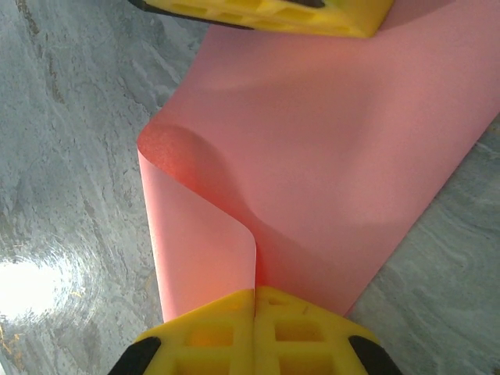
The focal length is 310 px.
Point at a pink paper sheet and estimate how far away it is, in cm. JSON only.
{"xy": [323, 141], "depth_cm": 9.4}
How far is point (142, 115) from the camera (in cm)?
13.6
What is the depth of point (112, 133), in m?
0.146
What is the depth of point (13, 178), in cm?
19.4
